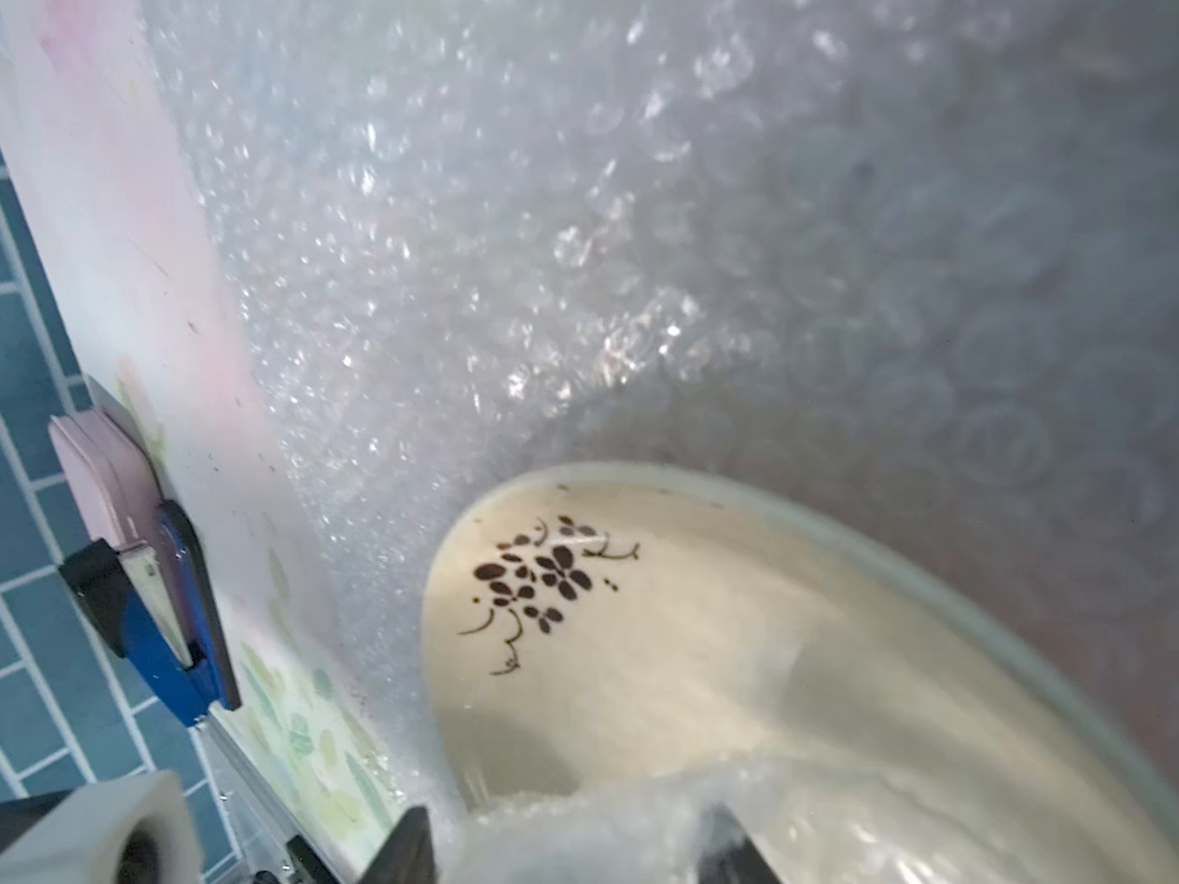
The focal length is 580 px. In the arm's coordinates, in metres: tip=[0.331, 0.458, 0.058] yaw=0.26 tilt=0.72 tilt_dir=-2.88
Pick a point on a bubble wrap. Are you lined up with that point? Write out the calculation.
Bubble wrap: at (522, 226)
Where the gripper would land if lowered vertically: (673, 677)
Error right in the picture ≈ -0.039 m
Error up in the picture ≈ 0.080 m
Picture right, in the arm's axes = (cos(yaw), sin(yaw)) = (cos(0.26), sin(0.26)) = (0.966, 0.257)
Picture up, in the arm's axes = (-sin(yaw), cos(yaw)) = (-0.257, 0.966)
Move = error right * picture right + error up * picture up = -0.039 * (0.966, 0.257) + 0.080 * (-0.257, 0.966) = (-0.058, 0.067) m
New position = tip + move = (0.331, 0.458) + (-0.058, 0.067) = (0.273, 0.525) m
Distance to move = sqrt((-0.058)^2 + 0.067^2) = 0.089 m
Lined up (within 0.02 m)? 0.089 >= 0.02, so no
